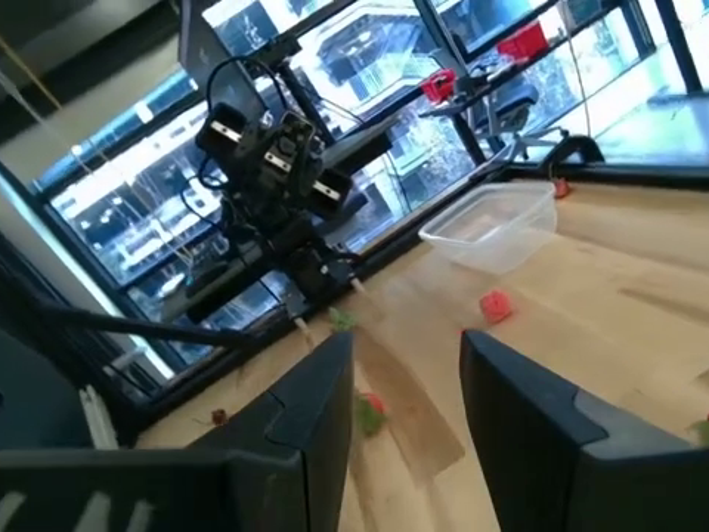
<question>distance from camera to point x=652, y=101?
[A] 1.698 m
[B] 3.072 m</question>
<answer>[B]</answer>
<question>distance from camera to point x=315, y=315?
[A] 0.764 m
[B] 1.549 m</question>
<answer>[A]</answer>
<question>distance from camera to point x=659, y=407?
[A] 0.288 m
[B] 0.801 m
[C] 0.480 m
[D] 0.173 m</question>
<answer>[A]</answer>
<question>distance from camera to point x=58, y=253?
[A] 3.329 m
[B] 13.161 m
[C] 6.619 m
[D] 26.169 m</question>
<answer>[A]</answer>
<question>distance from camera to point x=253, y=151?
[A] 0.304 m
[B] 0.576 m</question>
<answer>[B]</answer>
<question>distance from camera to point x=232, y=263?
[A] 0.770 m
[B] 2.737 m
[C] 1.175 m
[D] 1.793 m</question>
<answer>[C]</answer>
